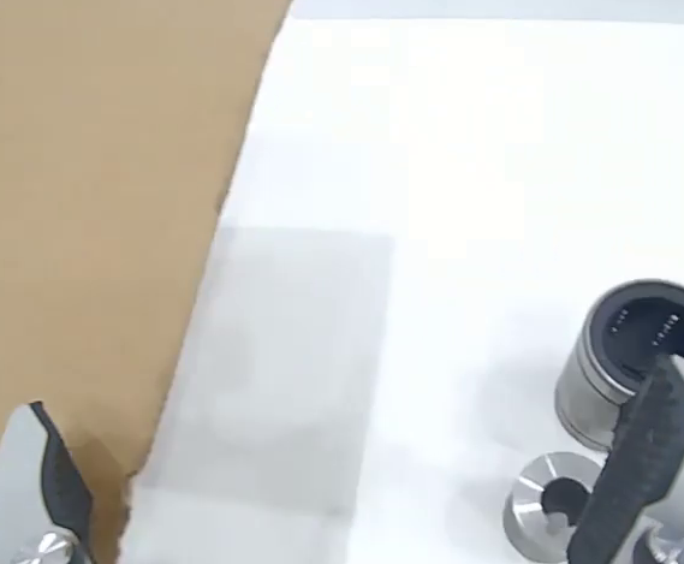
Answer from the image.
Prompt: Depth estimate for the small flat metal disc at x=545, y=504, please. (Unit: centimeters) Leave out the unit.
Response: 20.1

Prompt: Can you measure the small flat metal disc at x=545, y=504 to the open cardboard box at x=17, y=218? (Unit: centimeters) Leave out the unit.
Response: 19.5

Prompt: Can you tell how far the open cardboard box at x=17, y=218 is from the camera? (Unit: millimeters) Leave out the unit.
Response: 160

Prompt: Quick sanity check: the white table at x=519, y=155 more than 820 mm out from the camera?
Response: no

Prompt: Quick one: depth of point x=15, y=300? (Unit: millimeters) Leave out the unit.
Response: 147

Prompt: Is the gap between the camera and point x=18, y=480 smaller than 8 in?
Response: yes

